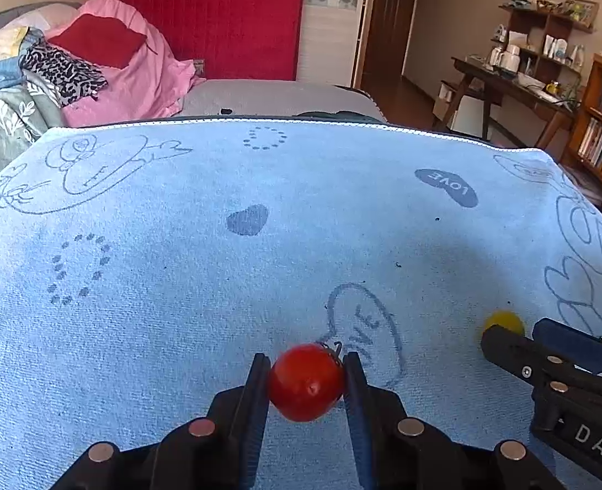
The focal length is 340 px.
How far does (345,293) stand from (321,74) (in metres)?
3.22

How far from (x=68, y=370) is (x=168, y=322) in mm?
65

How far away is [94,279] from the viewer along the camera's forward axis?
0.627ft

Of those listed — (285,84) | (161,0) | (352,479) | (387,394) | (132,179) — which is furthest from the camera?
(161,0)

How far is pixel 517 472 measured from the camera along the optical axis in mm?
51

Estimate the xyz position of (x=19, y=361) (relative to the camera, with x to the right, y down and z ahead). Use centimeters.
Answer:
(-16.3, 6.1, 13.7)

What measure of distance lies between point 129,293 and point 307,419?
137 millimetres

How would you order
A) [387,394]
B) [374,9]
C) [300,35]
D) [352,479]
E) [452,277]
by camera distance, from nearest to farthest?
[387,394] < [352,479] < [452,277] < [300,35] < [374,9]

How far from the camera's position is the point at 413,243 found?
0.824ft

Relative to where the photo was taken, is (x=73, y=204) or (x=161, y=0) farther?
(x=161, y=0)

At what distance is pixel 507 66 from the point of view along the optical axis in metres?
1.67

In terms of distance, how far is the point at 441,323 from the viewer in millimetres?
195

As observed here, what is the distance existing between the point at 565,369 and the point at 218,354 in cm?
16.1

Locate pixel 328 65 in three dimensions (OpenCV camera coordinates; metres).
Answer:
(0.247, -1.713, 2.913)

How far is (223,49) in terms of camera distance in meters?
2.48

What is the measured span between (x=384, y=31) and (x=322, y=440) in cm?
557.0

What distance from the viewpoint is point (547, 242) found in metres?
0.27

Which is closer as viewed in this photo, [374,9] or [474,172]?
[474,172]

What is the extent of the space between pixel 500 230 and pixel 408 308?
0.15 m

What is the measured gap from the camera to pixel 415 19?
4158mm

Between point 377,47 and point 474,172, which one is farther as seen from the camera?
point 377,47

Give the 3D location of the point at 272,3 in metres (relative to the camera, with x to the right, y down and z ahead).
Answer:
(-0.237, -2.006, 2.292)

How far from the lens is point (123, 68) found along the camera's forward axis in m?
1.19
